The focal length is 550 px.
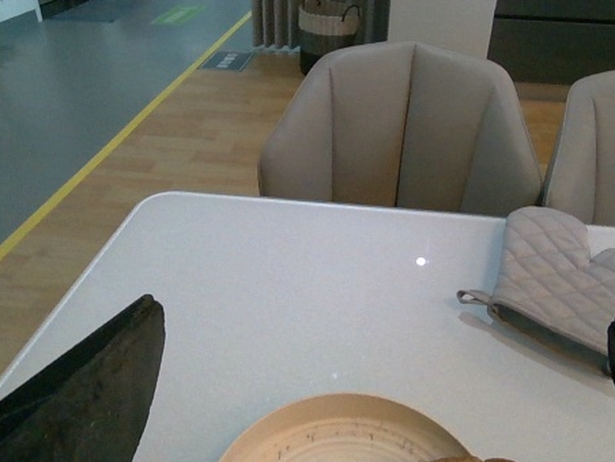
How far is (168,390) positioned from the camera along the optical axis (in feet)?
1.74

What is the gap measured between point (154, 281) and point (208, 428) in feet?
0.76

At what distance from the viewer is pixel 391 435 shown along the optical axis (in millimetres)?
462

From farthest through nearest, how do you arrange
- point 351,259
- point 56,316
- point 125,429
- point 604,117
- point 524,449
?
point 604,117
point 351,259
point 56,316
point 524,449
point 125,429

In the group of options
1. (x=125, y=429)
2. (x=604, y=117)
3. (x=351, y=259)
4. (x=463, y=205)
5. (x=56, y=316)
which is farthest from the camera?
(x=463, y=205)

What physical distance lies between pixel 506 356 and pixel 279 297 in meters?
0.26

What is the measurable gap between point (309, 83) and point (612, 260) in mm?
519

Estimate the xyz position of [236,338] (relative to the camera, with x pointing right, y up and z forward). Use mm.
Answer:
(-75, -114, 588)

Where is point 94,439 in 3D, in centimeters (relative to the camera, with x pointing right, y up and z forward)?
(-3.0, -3.0, 8.0)

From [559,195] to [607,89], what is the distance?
18.1 cm

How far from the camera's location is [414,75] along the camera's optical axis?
86.5 centimetres

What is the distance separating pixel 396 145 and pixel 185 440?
60.2 centimetres

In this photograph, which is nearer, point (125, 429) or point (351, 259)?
point (125, 429)

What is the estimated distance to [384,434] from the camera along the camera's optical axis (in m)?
0.46

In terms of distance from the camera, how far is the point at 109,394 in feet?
0.27

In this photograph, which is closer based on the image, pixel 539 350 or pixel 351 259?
pixel 539 350

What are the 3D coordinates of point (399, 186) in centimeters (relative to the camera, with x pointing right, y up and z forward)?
(16.4, 8.1, 96.3)

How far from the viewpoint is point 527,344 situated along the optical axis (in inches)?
22.11

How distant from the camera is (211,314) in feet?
2.03

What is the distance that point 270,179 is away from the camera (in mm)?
928

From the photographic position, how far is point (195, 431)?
19.39 inches

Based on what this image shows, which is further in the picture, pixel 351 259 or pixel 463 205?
pixel 463 205
